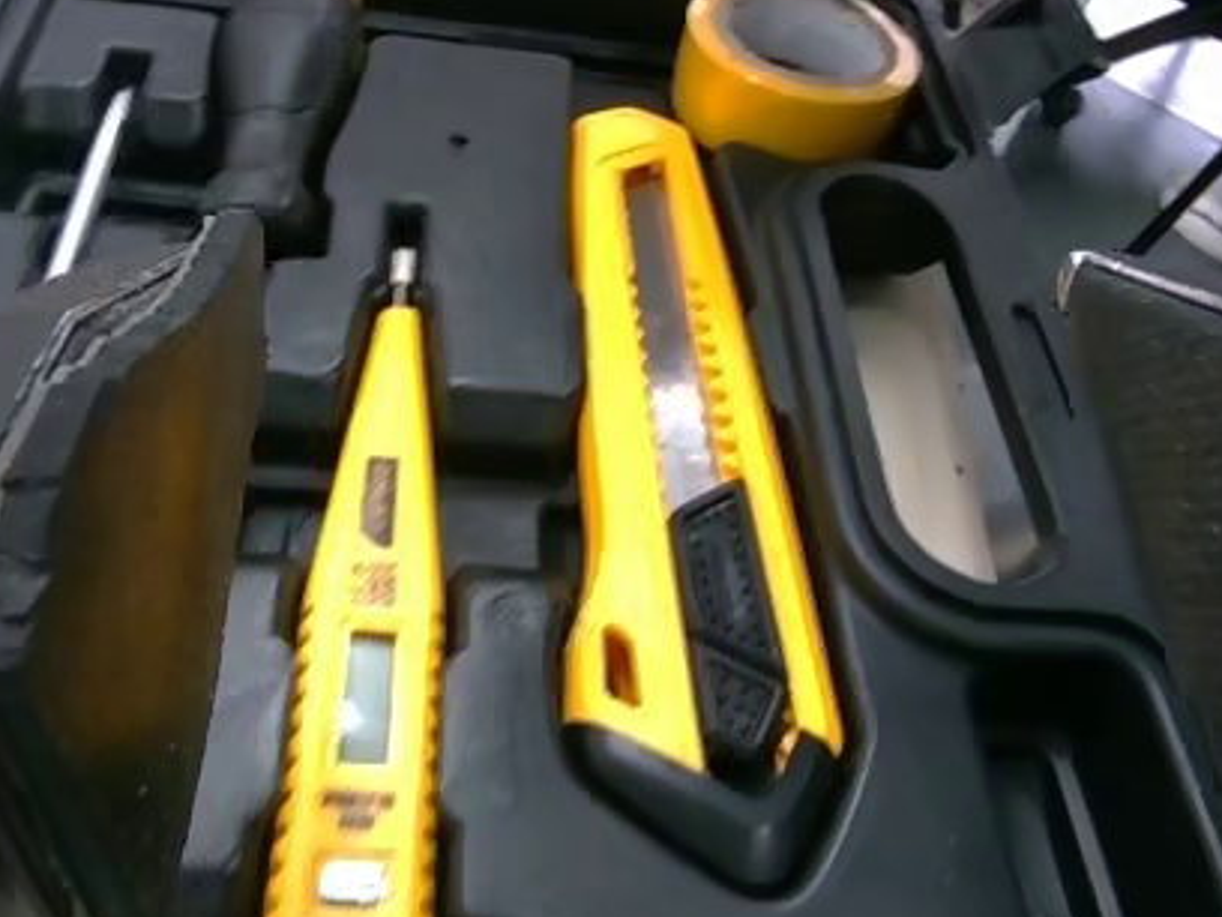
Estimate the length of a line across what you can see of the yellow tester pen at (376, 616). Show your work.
Physical size ≈ 1.8 cm
Edge pixels: (304, 613), (441, 619)
Size in the image = √((441 - 304)² + (619 - 613)²) = 137 px
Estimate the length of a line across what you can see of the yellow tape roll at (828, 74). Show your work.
Physical size ≈ 4.5 cm
Edge pixels: (681, 50), (909, 87)
Size in the image = √((909 - 681)² + (87 - 50)²) = 231 px
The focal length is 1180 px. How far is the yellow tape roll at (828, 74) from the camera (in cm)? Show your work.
Distance from the camera = focal length · physical size / size in the image = 1180 · 4.5 / 231 = 23.0 cm
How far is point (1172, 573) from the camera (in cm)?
8.5
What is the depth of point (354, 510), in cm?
16.3
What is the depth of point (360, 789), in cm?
13.7
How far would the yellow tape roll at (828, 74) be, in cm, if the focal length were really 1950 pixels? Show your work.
Distance from the camera = focal length · physical size / size in the image = 1950 · 4.5 / 231 = 38.0 cm
